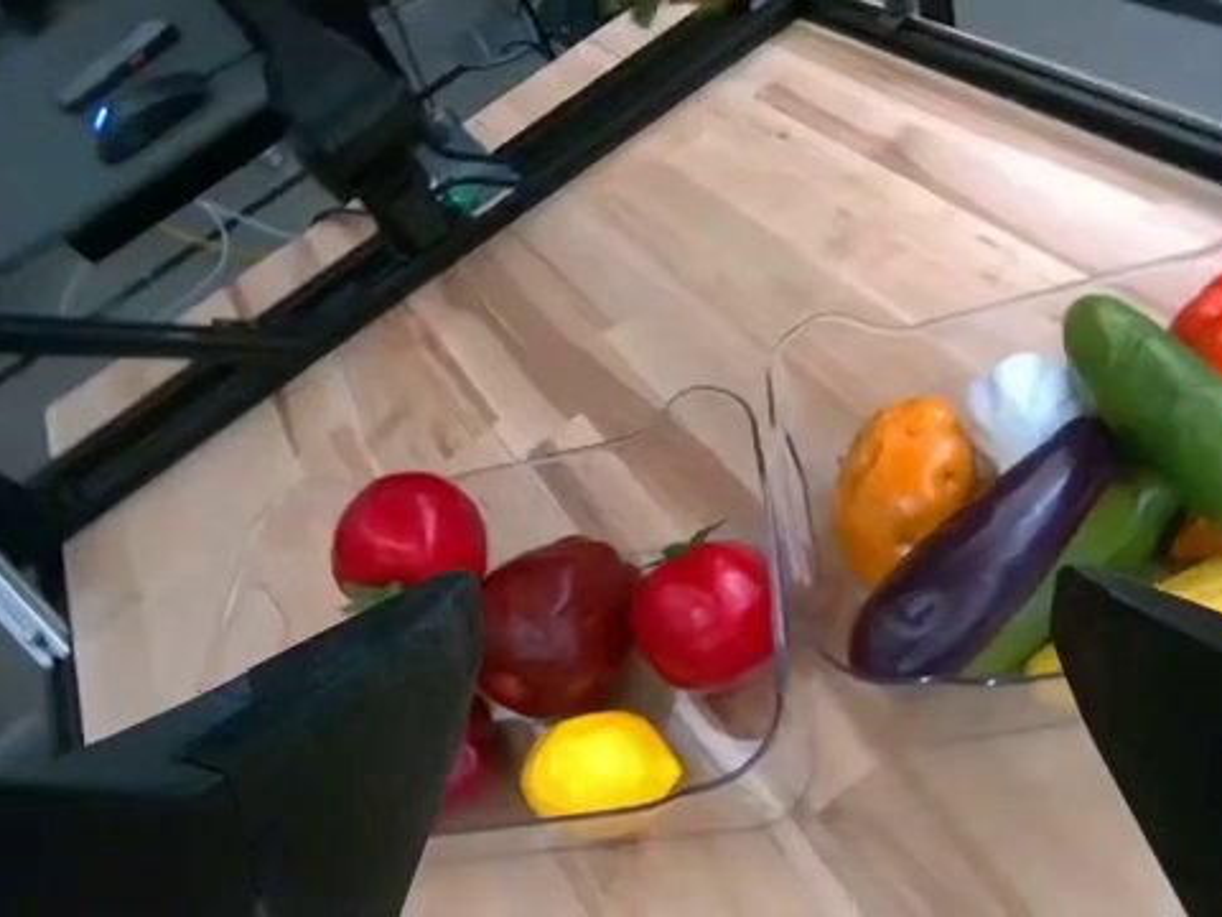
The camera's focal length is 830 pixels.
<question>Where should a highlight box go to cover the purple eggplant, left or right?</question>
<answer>right</answer>
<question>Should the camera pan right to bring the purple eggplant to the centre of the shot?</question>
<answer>yes</answer>
